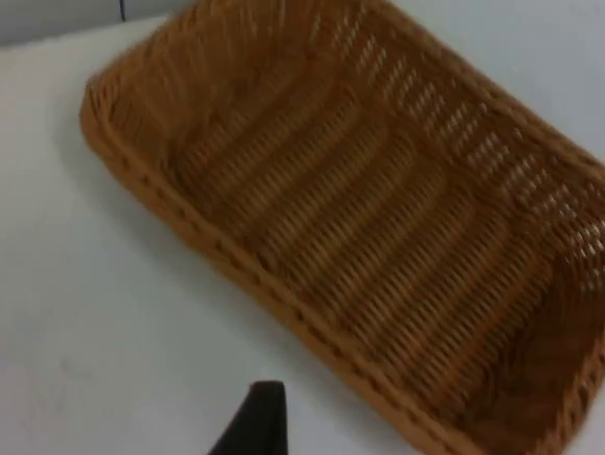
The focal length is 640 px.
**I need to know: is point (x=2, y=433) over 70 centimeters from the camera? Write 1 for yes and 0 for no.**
0

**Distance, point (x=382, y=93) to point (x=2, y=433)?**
~30 centimeters

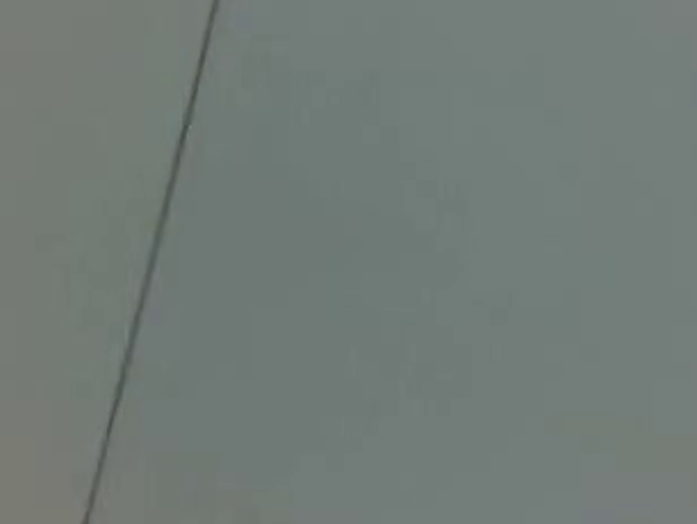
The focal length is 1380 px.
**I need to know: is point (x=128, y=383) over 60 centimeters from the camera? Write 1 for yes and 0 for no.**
1

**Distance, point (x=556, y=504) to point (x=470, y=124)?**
~25 centimeters

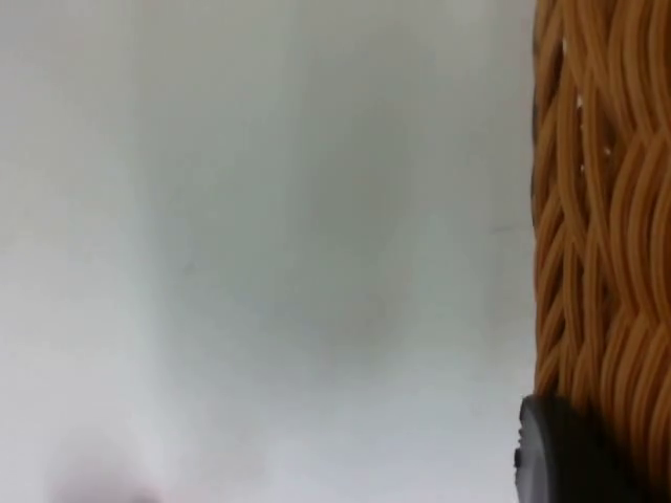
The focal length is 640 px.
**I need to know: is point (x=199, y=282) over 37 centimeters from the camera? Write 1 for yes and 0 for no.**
0

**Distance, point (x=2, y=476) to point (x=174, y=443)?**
~5 centimeters

